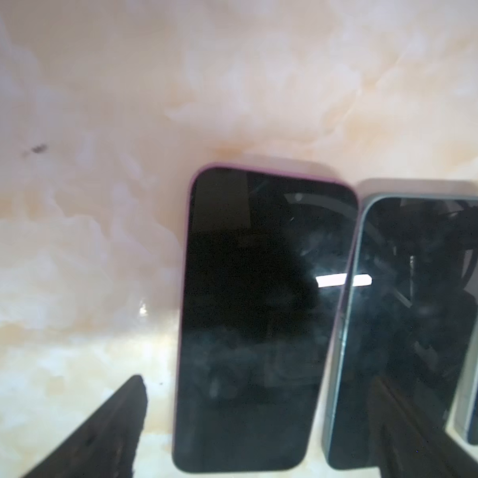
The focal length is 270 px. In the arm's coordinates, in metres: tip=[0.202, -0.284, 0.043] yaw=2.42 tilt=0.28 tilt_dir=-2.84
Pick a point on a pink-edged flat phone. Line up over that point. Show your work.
Pink-edged flat phone: pixel (256, 310)
Going straight down, the gripper lands at: (244, 342)
Offset right in the picture ≈ 0.006 m
Offset up in the picture ≈ 0.015 m
Picture right, in the arm's axes = (cos(yaw), sin(yaw)) = (cos(2.42), sin(2.42)) = (-0.751, 0.661)
Picture up, in the arm's axes = (-sin(yaw), cos(yaw)) = (-0.661, -0.751)
Move = offset right * picture right + offset up * picture up = 0.006 * (-0.751, 0.661) + 0.015 * (-0.661, -0.751) = (-0.014, -0.007) m
Target = tip + move = (0.202, -0.284) + (-0.014, -0.007) = (0.188, -0.291) m
Distance to move = sqrt((-0.014)^2 + (-0.007)^2) = 0.016 m
Lined up already (within 0.02 m)? 0.016 < 0.02, so yes
